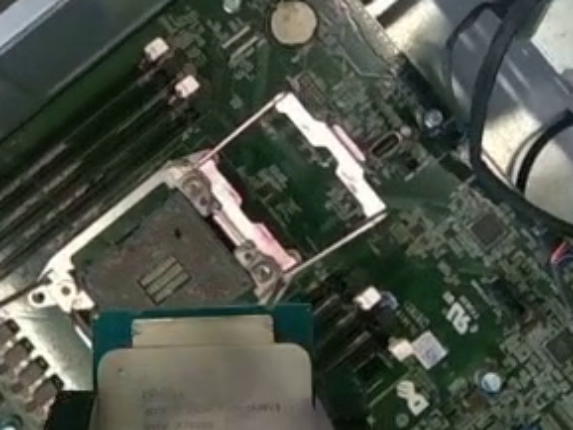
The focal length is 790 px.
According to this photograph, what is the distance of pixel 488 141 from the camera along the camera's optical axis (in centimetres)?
37.1

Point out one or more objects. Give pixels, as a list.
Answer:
- cpu cover (336, 157)

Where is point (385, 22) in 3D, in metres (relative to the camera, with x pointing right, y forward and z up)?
(0.045, 0.363, 0.088)

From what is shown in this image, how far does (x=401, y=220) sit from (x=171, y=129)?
0.11 m

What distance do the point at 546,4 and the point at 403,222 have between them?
4.50 inches

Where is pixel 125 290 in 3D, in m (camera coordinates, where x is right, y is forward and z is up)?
(-0.068, 0.335, -0.032)

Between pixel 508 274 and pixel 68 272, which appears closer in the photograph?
pixel 68 272

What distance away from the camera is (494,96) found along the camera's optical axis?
37.1 cm

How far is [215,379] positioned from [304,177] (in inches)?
7.62

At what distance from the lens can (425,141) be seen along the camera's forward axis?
35.4 cm

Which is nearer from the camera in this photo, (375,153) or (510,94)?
(375,153)

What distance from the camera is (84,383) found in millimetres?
336

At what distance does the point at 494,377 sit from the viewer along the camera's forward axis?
1.166ft

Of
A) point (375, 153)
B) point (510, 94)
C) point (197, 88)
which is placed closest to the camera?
point (197, 88)

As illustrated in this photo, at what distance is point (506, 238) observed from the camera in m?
0.36

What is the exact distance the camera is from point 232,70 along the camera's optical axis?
0.34 m

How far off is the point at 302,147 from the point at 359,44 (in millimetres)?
52

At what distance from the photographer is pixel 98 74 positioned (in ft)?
1.09
